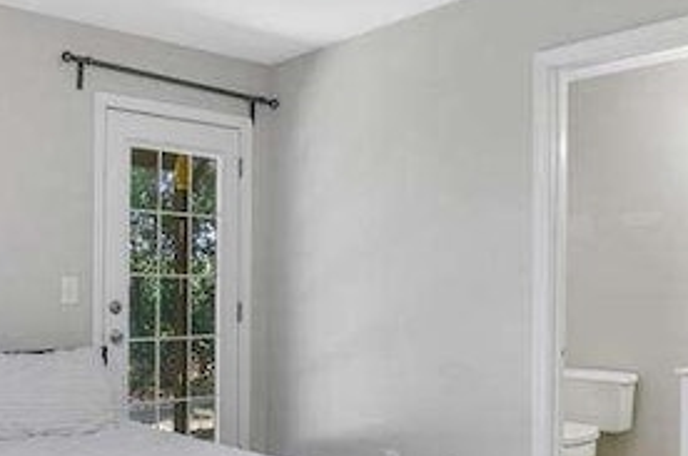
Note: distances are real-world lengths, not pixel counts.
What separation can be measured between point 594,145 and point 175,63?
2.50 metres

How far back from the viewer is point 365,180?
158 inches

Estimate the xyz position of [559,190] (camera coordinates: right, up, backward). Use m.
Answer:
(0.84, 0.14, -3.31)

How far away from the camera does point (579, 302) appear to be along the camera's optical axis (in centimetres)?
501

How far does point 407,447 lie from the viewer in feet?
12.2

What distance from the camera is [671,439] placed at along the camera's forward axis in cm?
455

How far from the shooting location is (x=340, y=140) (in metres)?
4.18

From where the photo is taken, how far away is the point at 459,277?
3.56m

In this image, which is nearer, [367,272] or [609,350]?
[367,272]

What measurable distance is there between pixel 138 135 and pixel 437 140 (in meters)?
1.46

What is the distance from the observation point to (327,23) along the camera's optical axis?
12.9ft

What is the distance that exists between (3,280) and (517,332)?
2.21 meters

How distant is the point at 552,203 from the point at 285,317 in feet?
5.54

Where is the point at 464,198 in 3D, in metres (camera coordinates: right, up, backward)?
(0.51, 0.12, -3.57)

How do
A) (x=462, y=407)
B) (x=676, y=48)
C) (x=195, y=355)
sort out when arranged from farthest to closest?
(x=195, y=355), (x=462, y=407), (x=676, y=48)

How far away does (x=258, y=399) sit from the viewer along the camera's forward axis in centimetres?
442

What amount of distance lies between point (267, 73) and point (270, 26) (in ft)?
2.25

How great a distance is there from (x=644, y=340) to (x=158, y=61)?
308 cm

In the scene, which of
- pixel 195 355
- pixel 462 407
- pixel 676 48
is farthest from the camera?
pixel 195 355

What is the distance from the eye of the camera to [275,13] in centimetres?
376

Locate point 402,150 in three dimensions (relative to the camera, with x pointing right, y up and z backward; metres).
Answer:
(0.26, 0.35, -3.85)

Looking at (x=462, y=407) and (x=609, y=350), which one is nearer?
(x=462, y=407)
